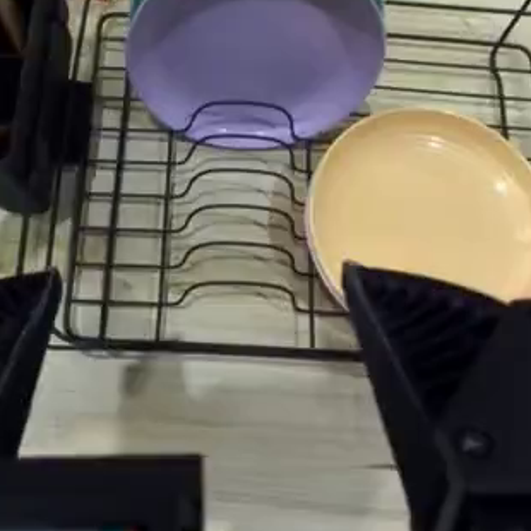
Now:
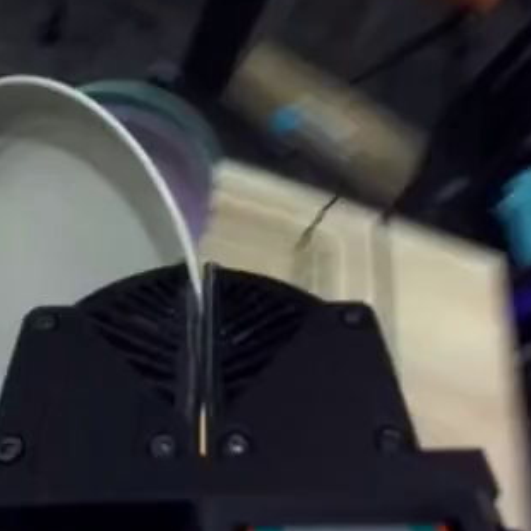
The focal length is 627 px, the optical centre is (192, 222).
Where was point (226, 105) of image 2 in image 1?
out of view
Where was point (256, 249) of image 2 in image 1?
[436, 71]
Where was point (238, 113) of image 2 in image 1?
out of view
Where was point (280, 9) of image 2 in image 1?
out of view
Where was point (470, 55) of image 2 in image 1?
out of view
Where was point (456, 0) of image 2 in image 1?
out of view
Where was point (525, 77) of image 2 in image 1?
out of view
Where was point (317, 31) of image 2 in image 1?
out of view
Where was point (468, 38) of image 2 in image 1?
out of view
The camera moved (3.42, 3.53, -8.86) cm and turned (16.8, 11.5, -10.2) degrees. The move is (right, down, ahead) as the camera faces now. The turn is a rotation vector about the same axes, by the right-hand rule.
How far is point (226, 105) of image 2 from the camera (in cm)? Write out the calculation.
In image 1: out of view, so can't triangulate
Estimated depth ≈ 214.6 cm
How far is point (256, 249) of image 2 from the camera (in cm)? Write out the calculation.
In image 1: (436, 71)
Lens distortion: small
Corrected for the turn = (436, 71) rotated by (-16.8, -11.5, 10.2) degrees = (302, 292)
Parallax in x = 302 - 256 = 46 px
Pixels from centre = 302 - 192 = 110 px
Depth = (focal length * move right - pixels from centre * move ahead) / parallax = (627 * 3.42 - 110 * (-8.86)) / 46 = (2144.34 - (-974.6)) / 46 = 3118.94 / 46 = 67.8 cm
